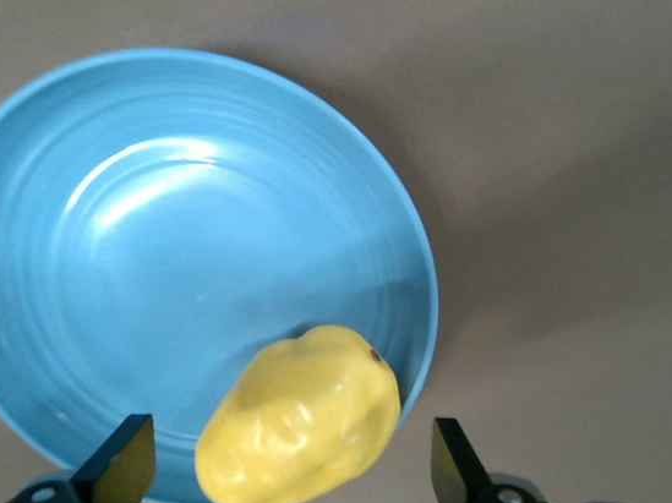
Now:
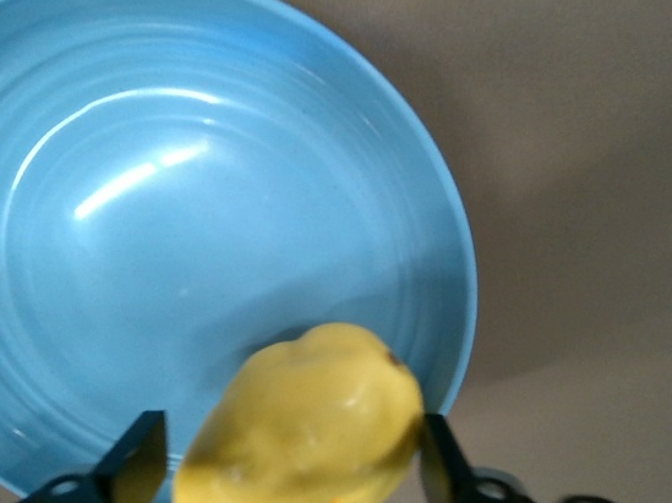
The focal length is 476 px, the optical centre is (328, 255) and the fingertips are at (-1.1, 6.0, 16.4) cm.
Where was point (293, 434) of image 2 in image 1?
[292, 411]
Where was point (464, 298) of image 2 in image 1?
[428, 304]
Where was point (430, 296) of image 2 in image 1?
[402, 303]
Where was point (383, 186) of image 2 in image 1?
[364, 215]
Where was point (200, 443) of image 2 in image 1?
[217, 418]
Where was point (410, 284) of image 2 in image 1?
[387, 294]
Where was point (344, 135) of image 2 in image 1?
[333, 174]
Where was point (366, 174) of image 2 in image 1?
[351, 206]
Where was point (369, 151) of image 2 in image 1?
[352, 187]
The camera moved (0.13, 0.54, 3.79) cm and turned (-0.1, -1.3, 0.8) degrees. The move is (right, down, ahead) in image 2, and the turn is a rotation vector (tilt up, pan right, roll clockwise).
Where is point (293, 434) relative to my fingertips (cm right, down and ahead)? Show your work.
Same point in image 1: (292, 411)
Lens distortion: small
Without the rotation = (292, 411) rotated by (0.1, 1.3, -0.8) degrees = (305, 410)
Shift in y = 410 - 434 = -24 px
Pixels from centre = 410 - 255 = 155 px
Depth = (focal length * move down - pixels from centre * move ahead) / shift = (476 * 0.54 - 155 * 3.79) / (-24) = (257.04 - 587.45) / (-24) = -330.41 / (-24) = 13.8 cm
Right of the camera = (x - centre x) * depth / focal length = (293 - 328) * 13.8 / 476 = -1.0 cm
Down from the camera = (y - centre y) * depth / focal length = (434 - 255) * 13.8 / 476 = 5.2 cm
From the fingertips = (right, down, depth) - fingertips = (-1.0, 5.2, 13.8) - (-1.1, 6.0, 16.4) = (0.1, -0.8, -2.6) cm
Between the fingers? maybe
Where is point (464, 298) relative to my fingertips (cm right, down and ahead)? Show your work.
Same point in image 1: (428, 304)
Lens distortion: small
Without the rotation = (428, 304) rotated by (0.1, 1.3, -0.8) degrees = (440, 302)
Shift in x = 440 - 464 = -24 px
Pixels from centre = 440 - 328 = 112 px
Depth = (focal length * move right - pixels from centre * move ahead) / shift = (476 * 0.13 - 112 * 3.79) / (-24) = (61.88 - 424.48) / (-24) = -362.6 / (-24) = 15.1 cm
Right of the camera = (x - centre x) * depth / focal length = (464 - 328) * 15.1 / 476 = 4.3 cm
Down from the camera = (y - centre y) * depth / focal length = (298 - 255) * 15.1 / 476 = 1.4 cm
From the fingertips = (right, down, depth) - fingertips = (4.3, 1.4, 15.1) - (-1.1, 6.0, 16.4) = (5.4, -4.6, -1.3) cm
Between the fingers? no
